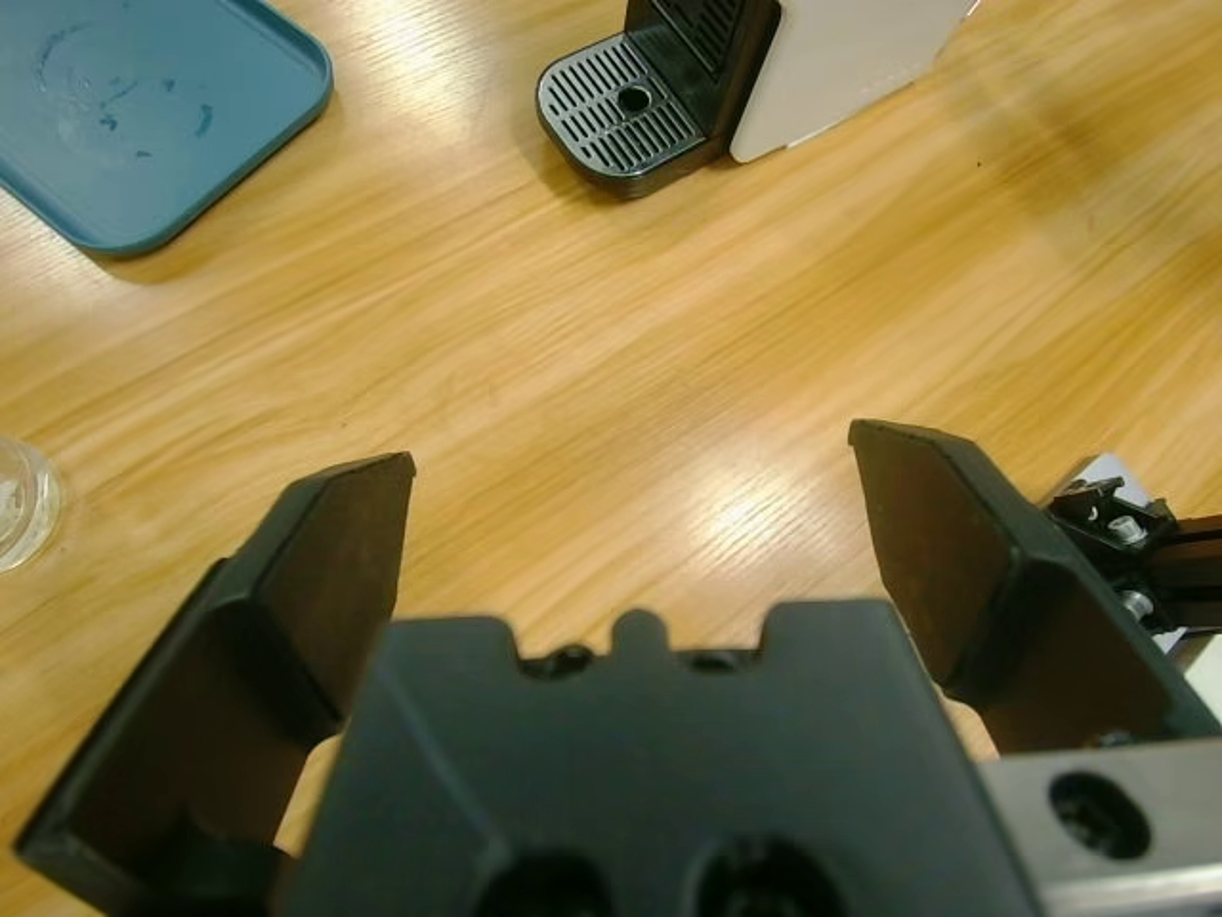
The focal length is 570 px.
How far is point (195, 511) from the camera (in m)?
0.266
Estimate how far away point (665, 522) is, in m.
0.301
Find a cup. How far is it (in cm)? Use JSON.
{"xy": [23, 501], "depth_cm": 25.3}
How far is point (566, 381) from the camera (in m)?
0.307
